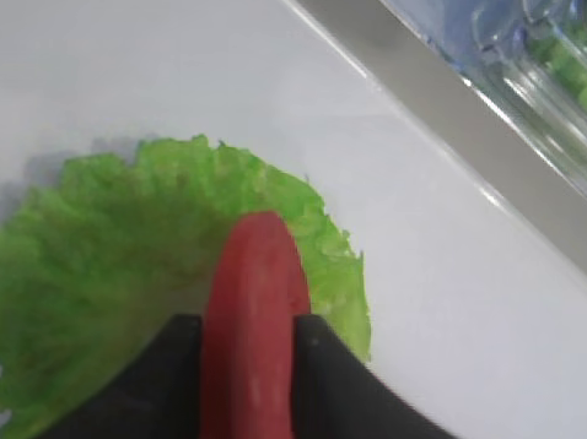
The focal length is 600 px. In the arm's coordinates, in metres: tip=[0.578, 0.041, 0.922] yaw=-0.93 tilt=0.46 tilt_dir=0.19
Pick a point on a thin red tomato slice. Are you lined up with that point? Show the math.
Thin red tomato slice: at (260, 288)
Going straight down, the gripper lands at: (249, 359)
Offset right in the image ≈ 0.001 m
Offset up in the image ≈ 0.014 m
Image right, in the arm's axes = (cos(yaw), sin(yaw)) = (cos(-0.93), sin(-0.93)) = (0.598, -0.802)
Image up, in the arm's axes = (-sin(yaw), cos(yaw)) = (0.802, 0.598)
Move = offset right × image right + offset up × image up = 0.001 × (0.598, -0.802) + 0.014 × (0.802, 0.598) = (0.012, 0.008) m
Goal = tip + move = (0.578, 0.041) + (0.012, 0.008) = (0.590, 0.049) m
Distance to move = √(0.012² + 0.008²) = 0.014 m
Lined up (within 0.02 m)? 0.014 < 0.02, so yes
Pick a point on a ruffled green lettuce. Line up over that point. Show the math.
Ruffled green lettuce: at (109, 251)
Going straight down, the gripper lands at: (249, 359)
Offset right in the image ≈ -0.029 m
Offset up in the image ≈ 0.022 m
Image right, in the arm's axes = (cos(yaw), sin(yaw)) = (cos(-0.93), sin(-0.93)) = (0.598, -0.802)
Image up, in the arm's axes = (-sin(yaw), cos(yaw)) = (0.802, 0.598)
Move = offset right × image right + offset up × image up = -0.029 × (0.598, -0.802) + 0.022 × (0.802, 0.598) = (0.000, 0.036) m
Goal = tip + move = (0.578, 0.041) + (0.000, 0.036) = (0.578, 0.077) m
Distance to move = √(0.000² + 0.036²) = 0.036 m
Already lined up (within 0.02 m)? 0.036 ≥ 0.02, so no
